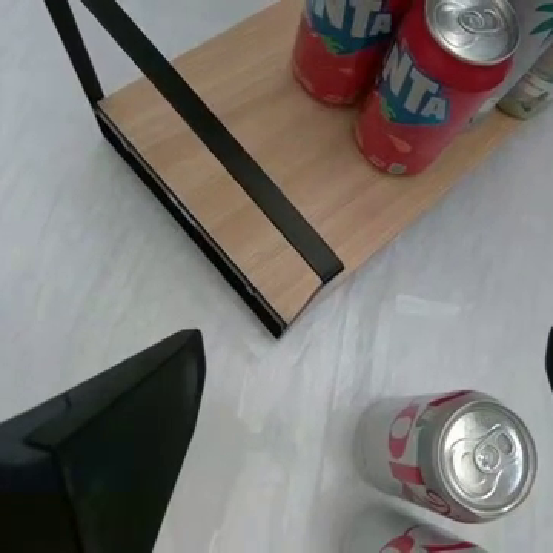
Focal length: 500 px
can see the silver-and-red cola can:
true
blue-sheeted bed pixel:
blue-sheeted bed not found
